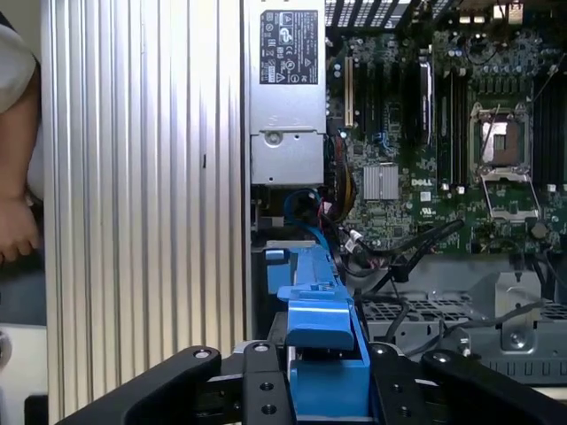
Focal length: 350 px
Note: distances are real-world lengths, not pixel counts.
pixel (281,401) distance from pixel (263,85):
26.6 centimeters
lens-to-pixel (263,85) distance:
29.9 centimeters
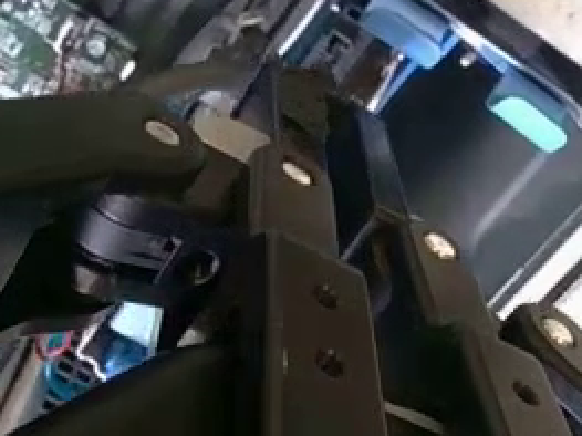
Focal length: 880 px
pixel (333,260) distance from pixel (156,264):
2.3 centimeters
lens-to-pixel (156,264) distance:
10.7 centimeters
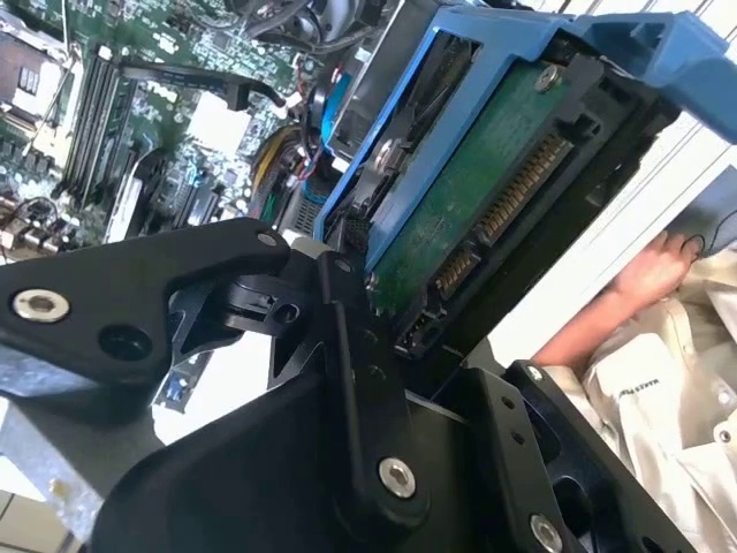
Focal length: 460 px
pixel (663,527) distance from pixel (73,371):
10.3 centimeters
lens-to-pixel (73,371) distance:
5.8 centimeters
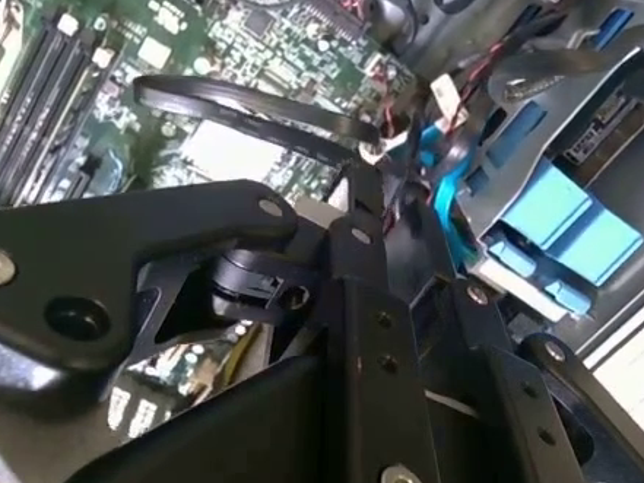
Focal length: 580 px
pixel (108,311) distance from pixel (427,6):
28.6 centimeters
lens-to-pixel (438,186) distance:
25.1 centimeters
